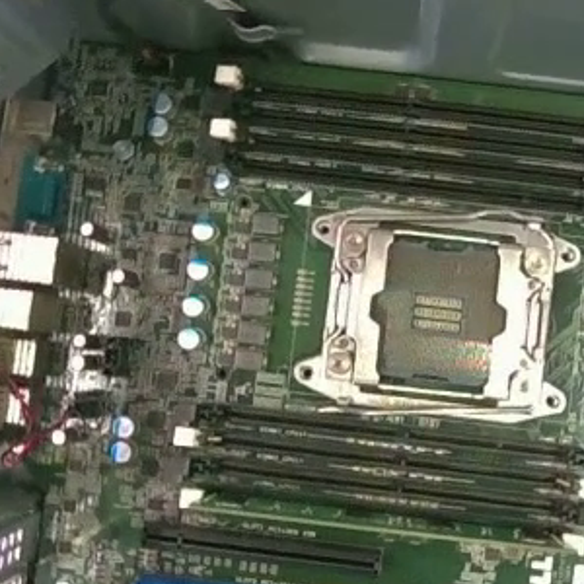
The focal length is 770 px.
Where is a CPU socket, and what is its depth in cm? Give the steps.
Location: (440, 296)
Opposite edges: (329, 301), (547, 322)
Apparent span = sqrt((547 - 329)**2 + (322 - 301)**2) = 219 px
Physical span ~ 8.4 cm
Depth = focal length * physical span / apparent span = 770 * 8.4 / 219 = 29.5 cm
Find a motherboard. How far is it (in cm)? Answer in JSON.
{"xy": [370, 339], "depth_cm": 28.8}
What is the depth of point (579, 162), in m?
0.29
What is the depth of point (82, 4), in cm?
26.2
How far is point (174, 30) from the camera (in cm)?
28.3
